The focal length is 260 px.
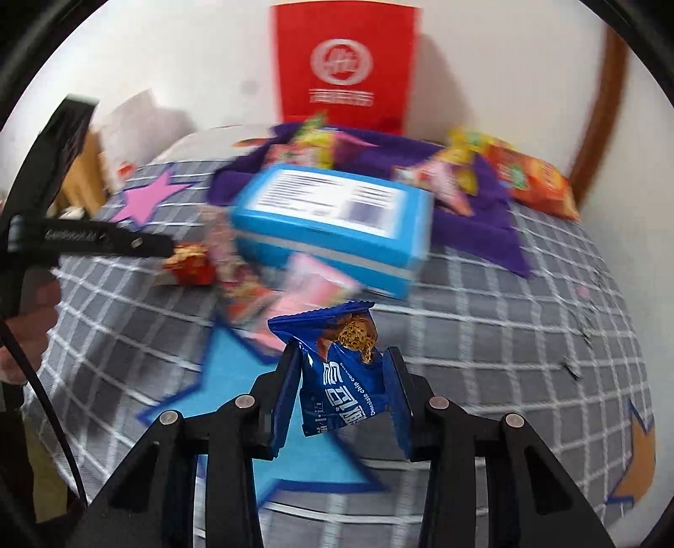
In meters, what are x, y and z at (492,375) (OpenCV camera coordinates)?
(0.118, 0.069, 0.171)

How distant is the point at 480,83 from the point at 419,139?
0.200m

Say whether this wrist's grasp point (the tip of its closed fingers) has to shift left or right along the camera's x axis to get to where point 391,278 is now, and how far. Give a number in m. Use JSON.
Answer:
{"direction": "right", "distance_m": 0.037}

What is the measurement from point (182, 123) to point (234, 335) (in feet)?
2.157

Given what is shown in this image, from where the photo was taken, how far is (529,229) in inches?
11.58

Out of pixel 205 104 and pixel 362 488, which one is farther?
pixel 205 104

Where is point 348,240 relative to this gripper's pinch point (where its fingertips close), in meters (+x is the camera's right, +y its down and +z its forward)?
(0.003, -0.070, 0.054)

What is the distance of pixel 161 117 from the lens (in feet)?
1.342

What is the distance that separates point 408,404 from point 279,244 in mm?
166

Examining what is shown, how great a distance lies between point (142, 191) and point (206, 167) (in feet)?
0.406

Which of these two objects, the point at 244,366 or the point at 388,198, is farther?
the point at 388,198

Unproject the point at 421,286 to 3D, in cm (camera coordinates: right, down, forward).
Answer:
(7.1, 0.0, 22.4)

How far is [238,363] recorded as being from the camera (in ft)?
0.563

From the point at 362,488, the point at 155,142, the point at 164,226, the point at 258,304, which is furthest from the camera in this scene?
the point at 155,142

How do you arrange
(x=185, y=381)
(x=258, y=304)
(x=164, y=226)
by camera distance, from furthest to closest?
(x=164, y=226), (x=258, y=304), (x=185, y=381)

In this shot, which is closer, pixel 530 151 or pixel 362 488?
pixel 362 488

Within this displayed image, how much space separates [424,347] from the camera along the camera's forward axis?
18.7cm

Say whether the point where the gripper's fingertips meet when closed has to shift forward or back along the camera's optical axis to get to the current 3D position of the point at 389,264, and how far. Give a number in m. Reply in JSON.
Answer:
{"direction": "forward", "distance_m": 0.058}

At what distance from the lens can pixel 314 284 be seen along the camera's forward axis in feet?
0.614

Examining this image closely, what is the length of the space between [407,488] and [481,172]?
392 millimetres

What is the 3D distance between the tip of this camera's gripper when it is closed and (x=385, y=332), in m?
0.073

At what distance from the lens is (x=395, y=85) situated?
314 mm

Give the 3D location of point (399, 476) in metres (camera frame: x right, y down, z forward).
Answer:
(0.036, 0.118, 0.129)

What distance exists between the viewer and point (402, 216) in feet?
0.632

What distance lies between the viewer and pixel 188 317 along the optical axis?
191 millimetres

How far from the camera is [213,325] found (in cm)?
19.0

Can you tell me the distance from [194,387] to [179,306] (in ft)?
0.259
